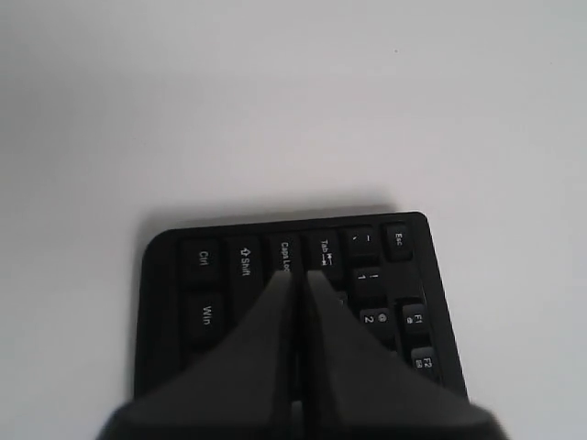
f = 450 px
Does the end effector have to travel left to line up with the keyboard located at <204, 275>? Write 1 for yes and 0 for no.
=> 1
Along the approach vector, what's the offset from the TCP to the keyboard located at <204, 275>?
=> 75 mm
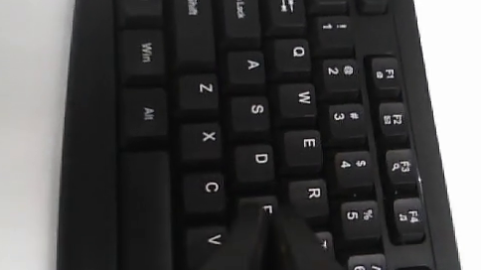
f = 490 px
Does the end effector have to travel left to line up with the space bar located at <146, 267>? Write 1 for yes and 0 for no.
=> 1
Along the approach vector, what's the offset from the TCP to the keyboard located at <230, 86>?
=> 80 mm
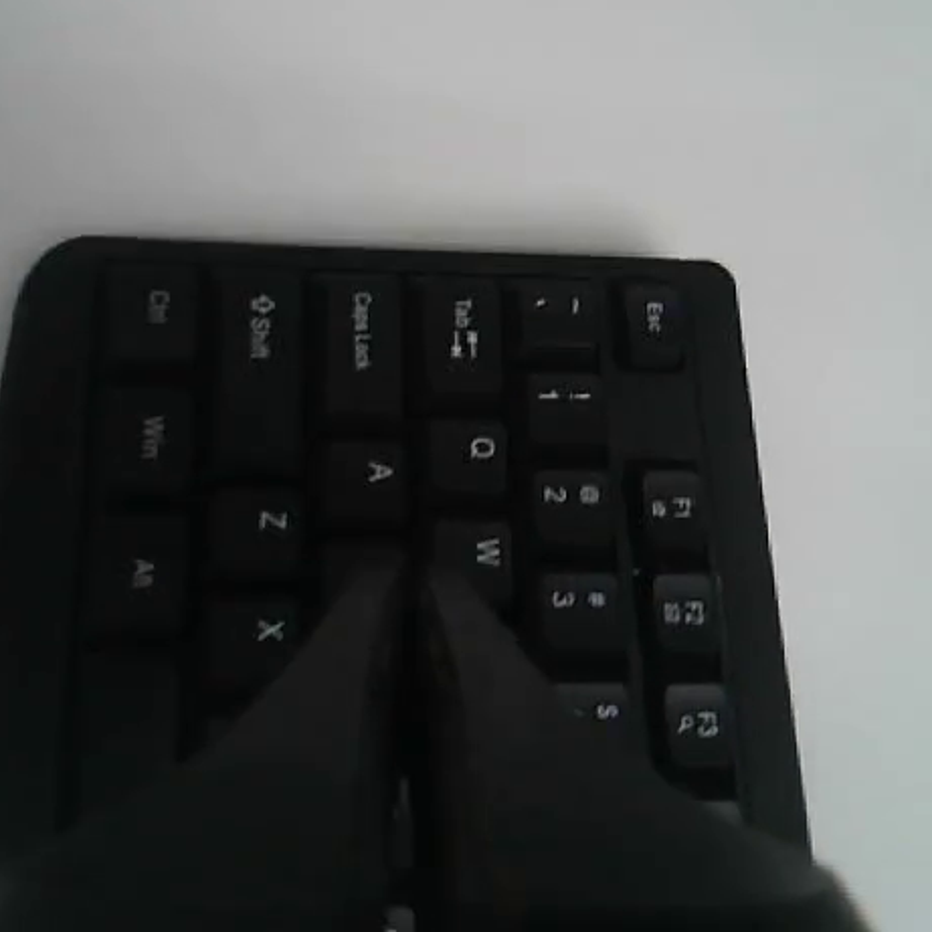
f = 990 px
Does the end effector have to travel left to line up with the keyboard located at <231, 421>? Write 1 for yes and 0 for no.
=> 1
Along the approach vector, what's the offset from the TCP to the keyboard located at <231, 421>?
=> 64 mm
